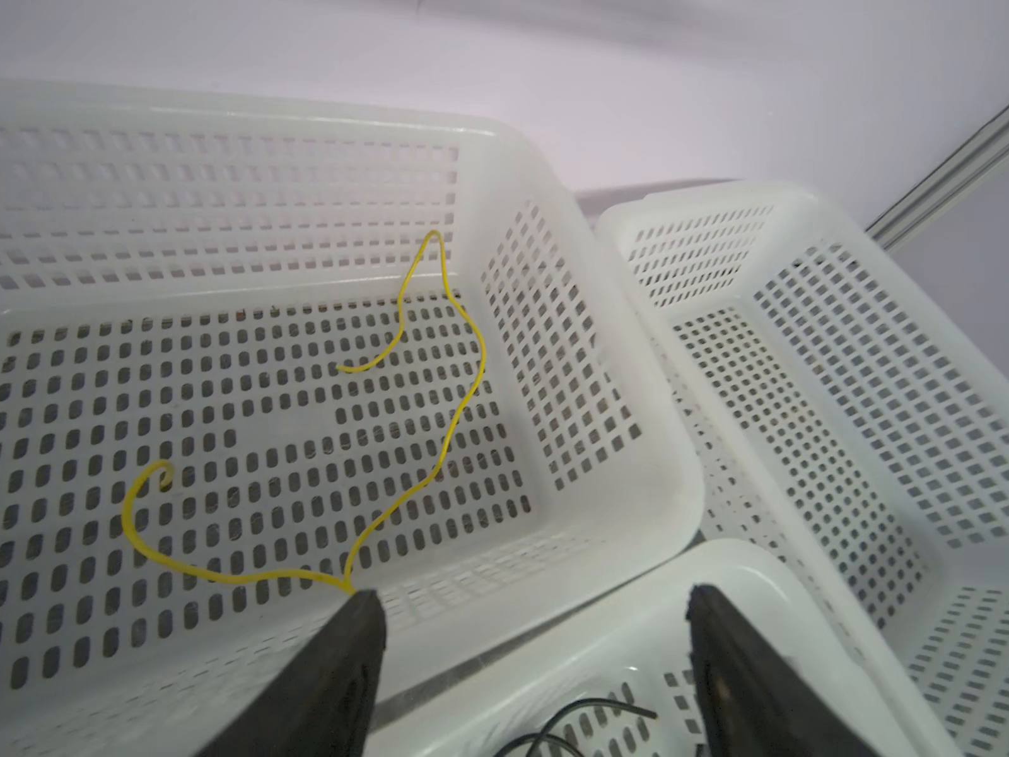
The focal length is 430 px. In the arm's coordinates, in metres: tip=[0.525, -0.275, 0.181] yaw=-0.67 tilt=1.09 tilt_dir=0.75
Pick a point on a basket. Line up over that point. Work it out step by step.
Basket: pixel (169, 248)
Where the gripper would land: (478, 640)
Error right in the image: about -0.180 m
Error up in the image: about 0.183 m
Image right, in the arm's axes = (cos(yaw), sin(yaw)) = (cos(-0.67), sin(-0.67)) = (0.784, -0.621)
Image up, in the arm's axes = (-sin(yaw), cos(yaw)) = (0.621, 0.784)
Move = error right * image right + error up * image up = -0.180 * (0.784, -0.621) + 0.183 * (0.621, 0.784) = (-0.027, 0.255) m
Goal = tip + move = (0.525, -0.275) + (-0.027, 0.255) = (0.498, -0.020) m
Length of the move = sqrt((-0.027)^2 + 0.255^2) = 0.256 m
Already lined up (within 0.02 m)? 0.256 >= 0.02, so no
